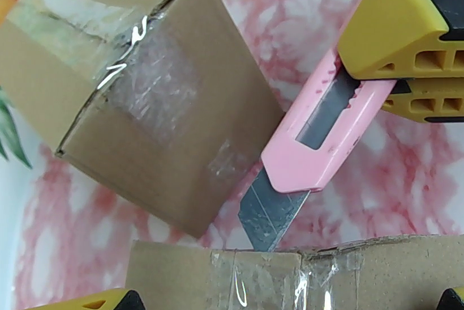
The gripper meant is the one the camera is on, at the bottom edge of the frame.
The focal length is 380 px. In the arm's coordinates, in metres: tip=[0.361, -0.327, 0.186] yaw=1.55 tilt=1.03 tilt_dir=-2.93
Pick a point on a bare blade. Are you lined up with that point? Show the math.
Bare blade: pixel (266, 219)
Going straight down, the gripper lands at: (293, 305)
Offset right in the picture ~ -0.006 m
Offset up in the picture ~ 0.027 m
Picture right, in the arm's axes = (cos(yaw), sin(yaw)) = (cos(1.55), sin(1.55)) = (0.021, 1.000)
Picture up, in the arm's axes = (-sin(yaw), cos(yaw)) = (-1.000, 0.021)
Move = offset right * picture right + offset up * picture up = -0.006 * (0.021, 1.000) + 0.027 * (-1.000, 0.021) = (-0.027, -0.005) m
Goal = tip + move = (0.361, -0.327) + (-0.027, -0.005) = (0.334, -0.332) m
Distance to move = sqrt((-0.027)**2 + (-0.005)**2) = 0.027 m
Lined up (within 0.02 m)? 0.027 >= 0.02, so no
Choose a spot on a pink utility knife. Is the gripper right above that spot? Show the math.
Pink utility knife: pixel (321, 117)
Going straight down, the gripper lands at: (293, 305)
Offset right in the picture ~ 0.015 m
Offset up in the picture ~ 0.058 m
Picture right, in the arm's axes = (cos(yaw), sin(yaw)) = (cos(1.55), sin(1.55)) = (0.021, 1.000)
Picture up, in the arm's axes = (-sin(yaw), cos(yaw)) = (-1.000, 0.021)
Move = offset right * picture right + offset up * picture up = 0.015 * (0.021, 1.000) + 0.058 * (-1.000, 0.021) = (-0.058, 0.016) m
Goal = tip + move = (0.361, -0.327) + (-0.058, 0.016) = (0.303, -0.311) m
Distance to move = sqrt((-0.058)**2 + 0.016**2) = 0.060 m
Lined up (within 0.02 m)? 0.060 >= 0.02, so no
